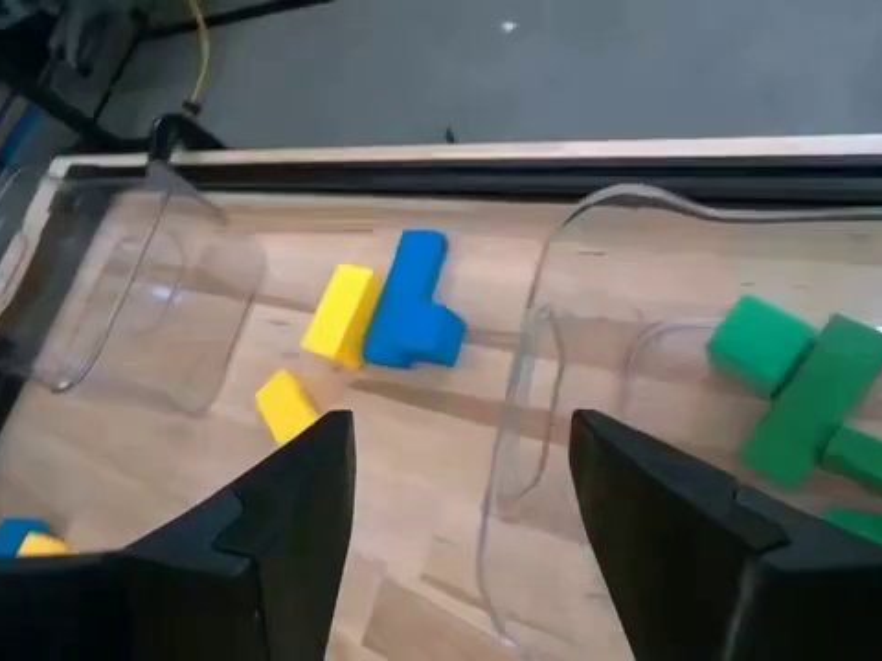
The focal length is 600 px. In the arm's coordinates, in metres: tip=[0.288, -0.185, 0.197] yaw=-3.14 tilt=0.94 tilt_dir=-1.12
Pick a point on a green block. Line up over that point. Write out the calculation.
Green block: pixel (825, 392)
Spot straight below the gripper: (672, 546)
Gap right in the picture ≈ 0.072 m
Gap up in the picture ≈ 0.054 m
Picture right, in the arm's axes = (cos(yaw), sin(yaw)) = (cos(-3.14), sin(-3.14)) = (-1.000, -0.002)
Picture up, in the arm's axes = (-sin(yaw), cos(yaw)) = (0.002, -1.000)
Move = gap right * picture right + gap up * picture up = 0.072 * (-1.000, -0.002) + 0.054 * (0.002, -1.000) = (-0.072, -0.054) m
Goal = tip + move = (0.288, -0.185) + (-0.072, -0.054) = (0.216, -0.239) m
Distance to move = sqrt((-0.072)^2 + (-0.054)^2) = 0.090 m
Lined up to begin with (within 0.02 m)? 0.090 >= 0.02, so no
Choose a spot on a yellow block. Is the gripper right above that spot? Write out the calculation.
Yellow block: pixel (335, 336)
Spot straight below the gripper: (672, 546)
Gap right in the picture ≈ -0.171 m
Gap up in the picture ≈ 0.130 m
Picture right, in the arm's axes = (cos(yaw), sin(yaw)) = (cos(-3.14), sin(-3.14)) = (-1.000, -0.002)
Picture up, in the arm's axes = (-sin(yaw), cos(yaw)) = (0.002, -1.000)
Move = gap right * picture right + gap up * picture up = -0.171 * (-1.000, -0.002) + 0.130 * (0.002, -1.000) = (0.171, -0.130) m
Goal = tip + move = (0.288, -0.185) + (0.171, -0.130) = (0.459, -0.315) m
Distance to move = sqrt(0.171^2 + (-0.130)^2) = 0.215 m
Lined up (within 0.02 m)? 0.215 >= 0.02, so no
